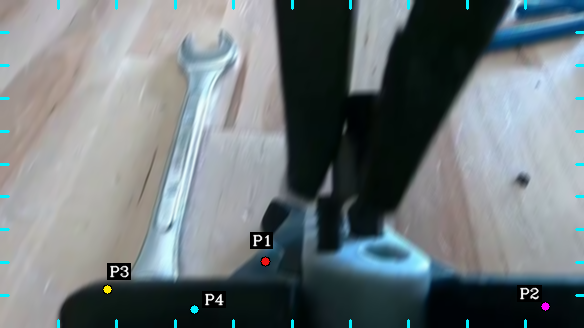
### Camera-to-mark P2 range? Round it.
0.04m

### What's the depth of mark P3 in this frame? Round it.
0.04m

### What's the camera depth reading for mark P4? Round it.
0.04m

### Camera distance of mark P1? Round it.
0.06m

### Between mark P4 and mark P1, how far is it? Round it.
0.03m

